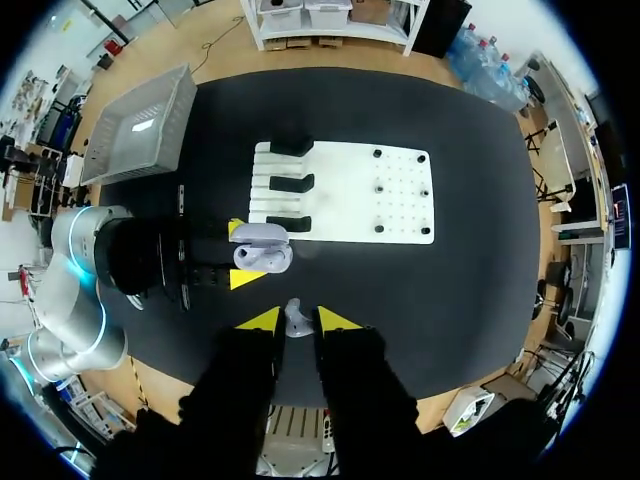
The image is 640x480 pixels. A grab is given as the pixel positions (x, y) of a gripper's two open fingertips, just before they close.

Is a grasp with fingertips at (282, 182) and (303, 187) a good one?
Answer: No

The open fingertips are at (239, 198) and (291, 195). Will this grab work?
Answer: No

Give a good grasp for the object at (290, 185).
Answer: [[292, 200], [294, 173]]

